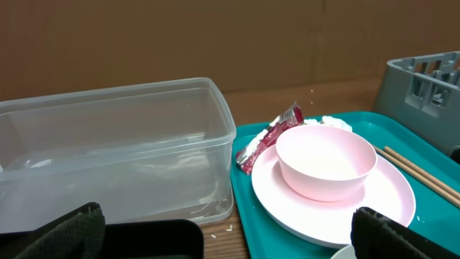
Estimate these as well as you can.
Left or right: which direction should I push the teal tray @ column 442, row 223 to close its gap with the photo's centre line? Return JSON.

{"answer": "left"}

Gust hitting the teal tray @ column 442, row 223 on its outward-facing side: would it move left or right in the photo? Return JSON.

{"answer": "left"}

